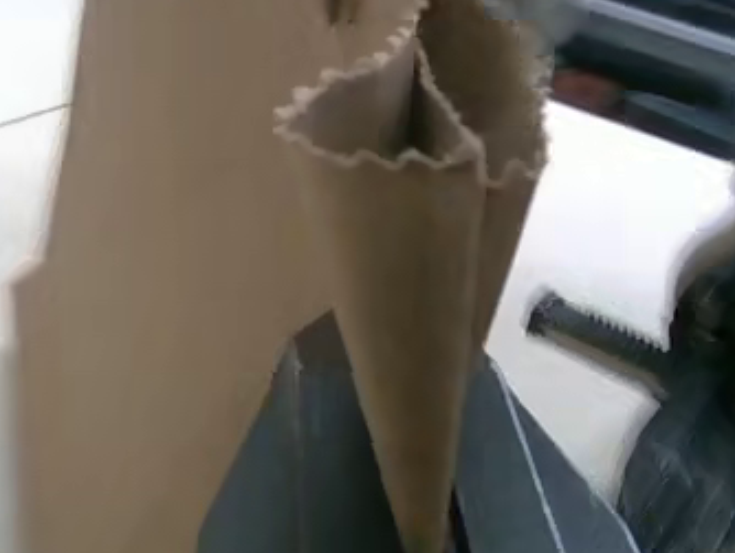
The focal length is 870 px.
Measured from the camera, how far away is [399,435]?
6.3 cm

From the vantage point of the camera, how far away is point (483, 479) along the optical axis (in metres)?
0.07

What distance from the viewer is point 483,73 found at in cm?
7.3

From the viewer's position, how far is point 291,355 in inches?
2.90

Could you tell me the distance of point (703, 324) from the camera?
219 millimetres

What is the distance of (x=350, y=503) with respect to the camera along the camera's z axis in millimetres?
61

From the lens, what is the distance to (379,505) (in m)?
0.06

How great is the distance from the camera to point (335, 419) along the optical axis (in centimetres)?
6.8

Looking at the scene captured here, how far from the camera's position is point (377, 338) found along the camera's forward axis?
6.2 cm
